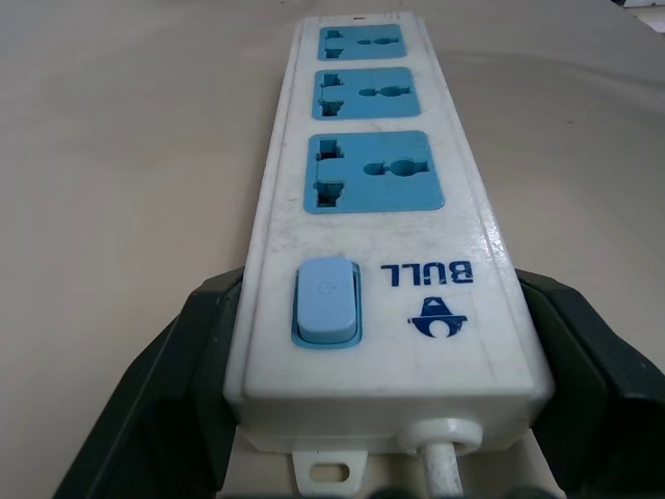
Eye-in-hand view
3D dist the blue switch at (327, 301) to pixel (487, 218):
4.1 centimeters
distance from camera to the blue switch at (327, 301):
7.4 centimeters
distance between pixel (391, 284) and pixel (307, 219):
2.5 centimeters
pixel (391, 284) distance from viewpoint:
7.8 centimeters
